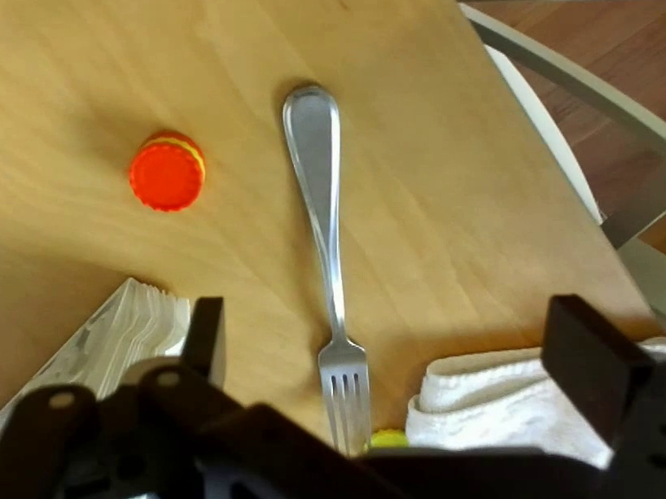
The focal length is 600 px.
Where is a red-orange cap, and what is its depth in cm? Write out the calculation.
Position in the image: (168, 173)
Edge pixels: (167, 131), (167, 212)
Apparent size = 212 - 131 = 81 px
Actual size ≈ 3.6 cm
Depth = focal length × actual size / apparent size = 600 × 3.6 / 81 = 26.7 cm
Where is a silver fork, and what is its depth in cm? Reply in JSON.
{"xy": [324, 190], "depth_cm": 27.3}
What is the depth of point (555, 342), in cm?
15.4
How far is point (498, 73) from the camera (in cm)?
25.2
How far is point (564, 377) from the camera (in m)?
0.150
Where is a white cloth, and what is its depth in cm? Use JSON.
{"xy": [501, 409], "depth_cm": 31.9}
